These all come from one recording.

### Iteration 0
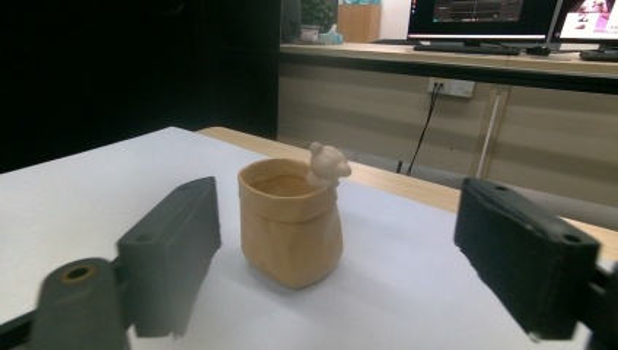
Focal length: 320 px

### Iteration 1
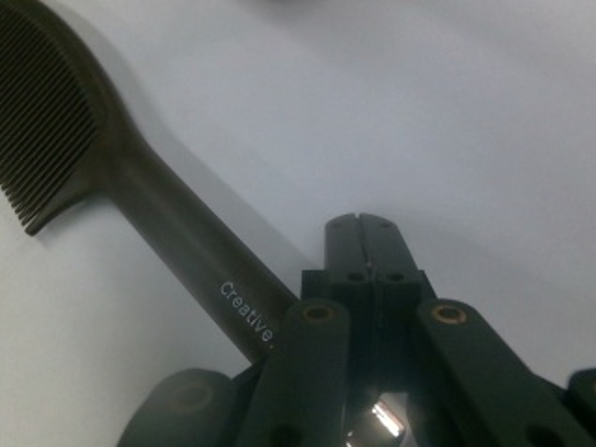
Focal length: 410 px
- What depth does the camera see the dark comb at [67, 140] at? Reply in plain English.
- Somewhere near 5.2 inches.
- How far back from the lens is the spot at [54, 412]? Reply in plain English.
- Around 4.5 inches.
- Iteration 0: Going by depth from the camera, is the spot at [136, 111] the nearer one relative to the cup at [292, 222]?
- no
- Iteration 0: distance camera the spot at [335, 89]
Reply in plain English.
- Approximately 61.8 inches.
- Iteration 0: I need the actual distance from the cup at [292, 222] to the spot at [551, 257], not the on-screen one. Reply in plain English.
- It's about 6.6 inches.
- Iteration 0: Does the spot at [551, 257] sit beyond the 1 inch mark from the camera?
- yes
